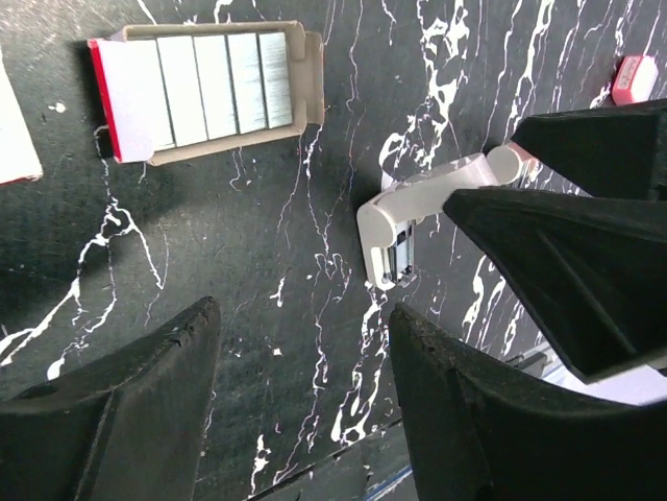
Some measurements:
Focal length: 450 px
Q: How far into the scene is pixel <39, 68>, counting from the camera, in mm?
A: 125 millimeters
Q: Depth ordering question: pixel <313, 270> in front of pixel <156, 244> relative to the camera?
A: no
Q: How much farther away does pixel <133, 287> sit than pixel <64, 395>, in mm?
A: 100 millimeters
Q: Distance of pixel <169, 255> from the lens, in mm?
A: 174 millimeters
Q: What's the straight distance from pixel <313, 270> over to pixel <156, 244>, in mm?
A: 88 millimeters
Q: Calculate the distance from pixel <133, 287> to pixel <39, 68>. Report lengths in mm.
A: 80 millimeters
